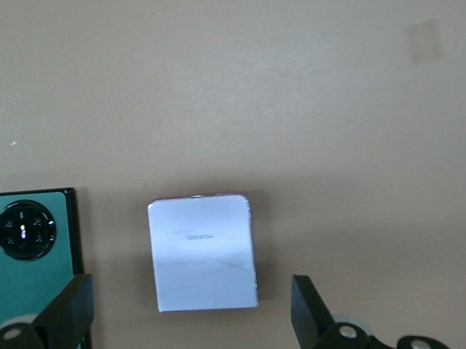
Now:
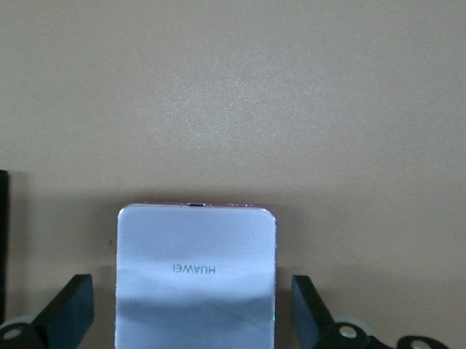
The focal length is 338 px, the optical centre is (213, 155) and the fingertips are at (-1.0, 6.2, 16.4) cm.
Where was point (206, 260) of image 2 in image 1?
[205, 230]
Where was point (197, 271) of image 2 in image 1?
[201, 238]
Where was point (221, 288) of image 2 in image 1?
[217, 247]
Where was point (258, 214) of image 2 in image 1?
[235, 198]
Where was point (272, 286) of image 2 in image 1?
[249, 243]
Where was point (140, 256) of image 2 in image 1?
[164, 232]
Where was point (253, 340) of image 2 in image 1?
[241, 277]
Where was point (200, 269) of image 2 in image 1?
[202, 236]
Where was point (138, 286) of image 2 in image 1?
[165, 251]
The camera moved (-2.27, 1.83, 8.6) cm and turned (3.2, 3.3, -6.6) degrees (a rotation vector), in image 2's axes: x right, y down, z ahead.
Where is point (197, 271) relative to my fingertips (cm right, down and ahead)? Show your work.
Match in image 1: (201, 238)
Lens distortion: small
Without the rotation = (201, 238) rotated by (-3.2, -3.3, 6.6) degrees = (170, 256)
Disparity in x = 170 − 197 = -27 px
Pixels from centre = 170 − 213 = -43 px
Depth = (focal length × move right − pixels from centre × move ahead) / disparity = (338 × (-2.27) − (-43) × 8.6) / (-27) = (-767.26 − (-369.8)) / (-27) = -397.46 / (-27) = 14.7 cm
Right of the camera = (x − centre x) × depth / focal length = (197 − 213) × 14.7 / 338 = -0.7 cm
Down from the camera = (y − centre y) × depth / focal length = (271 − 155) × 14.7 / 338 = 5.0 cm
From the fingertips = (right, down, depth) − fingertips = (-0.7, 5.0, 14.7) − (-1.0, 6.2, 16.4) = (0.3, -1.2, -1.7) cm
Between the fingers? maybe
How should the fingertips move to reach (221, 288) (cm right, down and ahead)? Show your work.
Match in image 1: (217, 247)
Lens distortion: small
Without the rotation = (217, 247) rotated by (-3.2, -3.3, 6.6) degrees = (186, 266)
Disparity in x = 186 − 221 = -35 px
Pixels from centre = 186 − 213 = -27 px
Depth = (focal length × move right − pixels from centre × move ahead) / disparity = (338 × (-2.27) − (-27) × 8.6) / (-35) = (-767.26 − (-232.2)) / (-35) = -535.06 / (-35) = 15.3 cm
Right of the camera = (x − centre x) × depth / focal length = (221 − 213) × 15.3 / 338 = 0.4 cm
Down from the camera = (y − centre y) × depth / focal length = (288 − 155) × 15.3 / 338 = 6.0 cm
From the fingertips = (right, down, depth) − fingertips = (0.4, 6.0, 15.3) − (-1.0, 6.2, 16.4) = (1.4, -0.2, -1.1) cm
Between the fingers? yes
